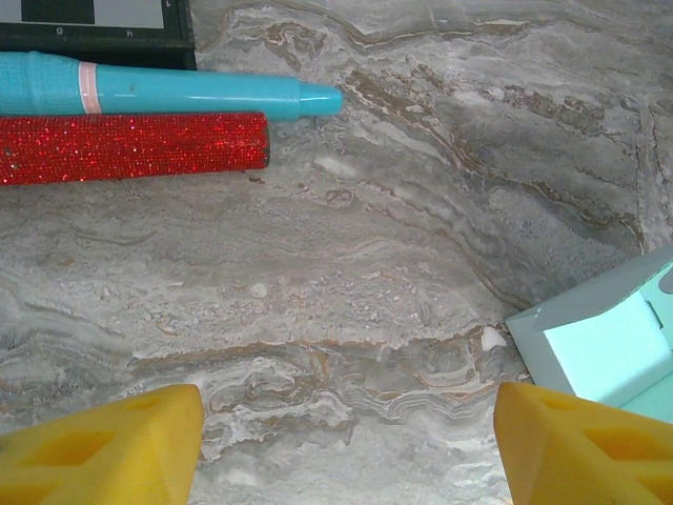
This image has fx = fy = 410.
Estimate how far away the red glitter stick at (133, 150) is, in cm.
25.1
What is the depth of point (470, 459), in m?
0.286
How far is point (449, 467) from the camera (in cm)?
28.1
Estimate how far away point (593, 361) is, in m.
0.332
